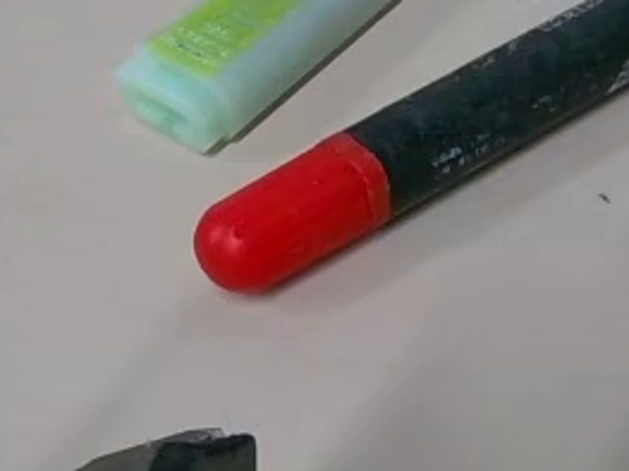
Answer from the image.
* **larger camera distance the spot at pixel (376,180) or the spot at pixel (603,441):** the spot at pixel (376,180)
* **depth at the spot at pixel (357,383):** 15 cm
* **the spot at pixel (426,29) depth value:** 20 cm
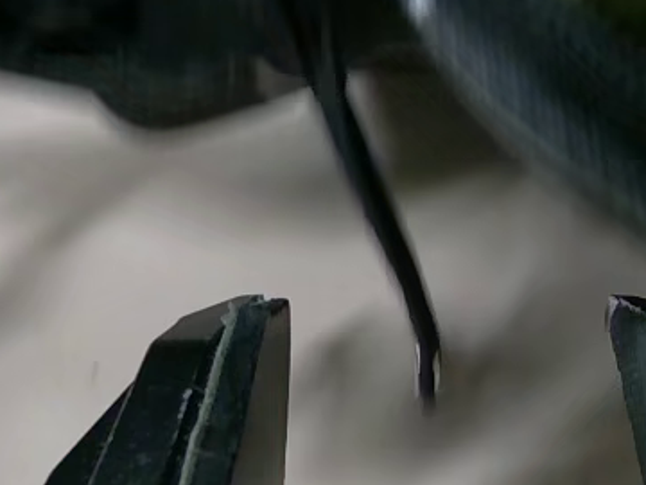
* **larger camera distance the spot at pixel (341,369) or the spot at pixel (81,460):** the spot at pixel (341,369)
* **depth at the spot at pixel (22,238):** 20 cm
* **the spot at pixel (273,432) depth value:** 8 cm
